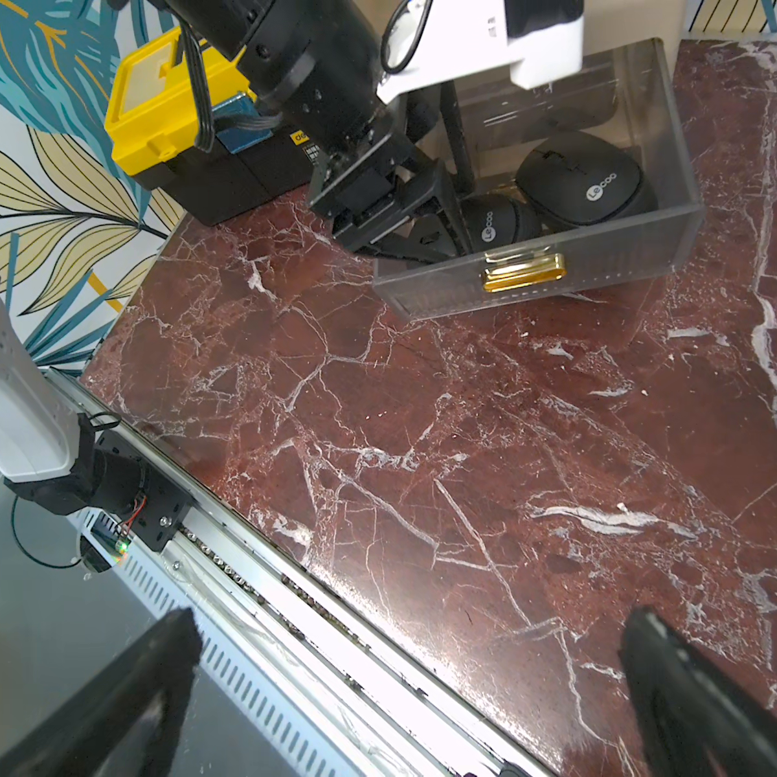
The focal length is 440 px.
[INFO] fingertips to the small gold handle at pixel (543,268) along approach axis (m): 0.20
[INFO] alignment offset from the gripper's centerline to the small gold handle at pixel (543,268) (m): 0.08 right and 0.03 up
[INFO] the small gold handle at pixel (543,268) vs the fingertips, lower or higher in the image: higher
